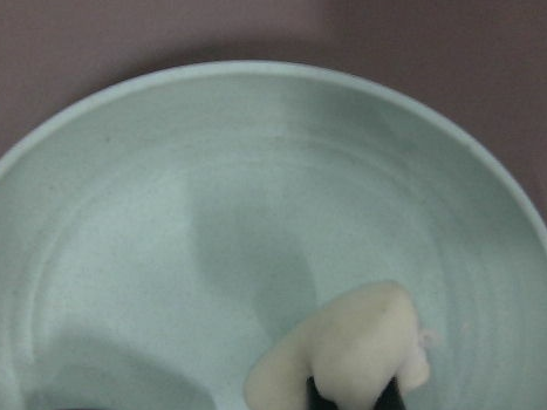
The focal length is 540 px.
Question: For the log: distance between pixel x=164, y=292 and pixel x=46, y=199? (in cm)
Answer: 4.7 centimeters.

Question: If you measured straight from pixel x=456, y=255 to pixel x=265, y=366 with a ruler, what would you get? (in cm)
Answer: 7.2 centimeters.

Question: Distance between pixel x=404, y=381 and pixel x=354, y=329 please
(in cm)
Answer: 2.4 centimeters.

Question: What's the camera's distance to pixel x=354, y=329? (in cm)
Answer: 15.3 centimeters.

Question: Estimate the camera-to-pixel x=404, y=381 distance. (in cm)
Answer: 15.8 centimeters.

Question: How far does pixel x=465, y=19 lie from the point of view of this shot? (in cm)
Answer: 16.0 centimeters.

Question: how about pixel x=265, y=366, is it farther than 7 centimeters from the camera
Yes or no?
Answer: Yes.

